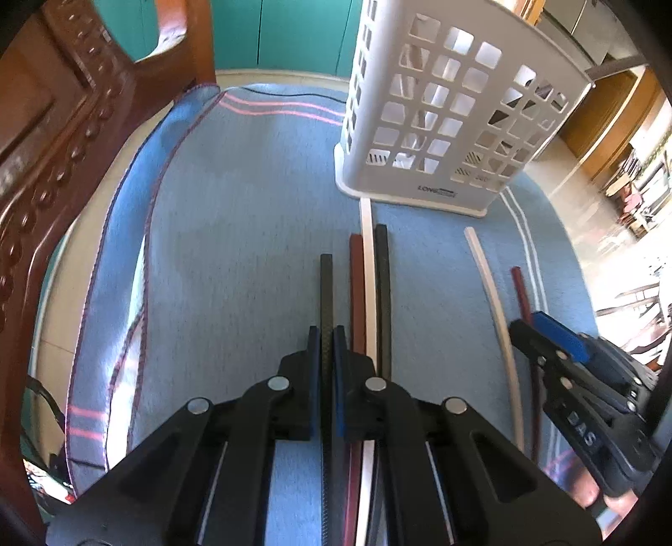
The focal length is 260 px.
Prompt: In this picture, how far from the camera is the point at 253,290?
[A] 22 cm
[B] 13 cm
Response: [B] 13 cm

Prompt: the black chopstick at 326,294 further from lens than the point at 224,384
[A] No
[B] Yes
Response: [B] Yes

Prompt: Estimate the real-world distance between the point at 247,74 and the black chopstick at 326,294.
[A] 149 cm
[B] 221 cm
Response: [A] 149 cm

Prompt: What is the depth value of the point at 332,137?
[A] 12 cm
[B] 7 cm
[C] 20 cm
Response: [C] 20 cm

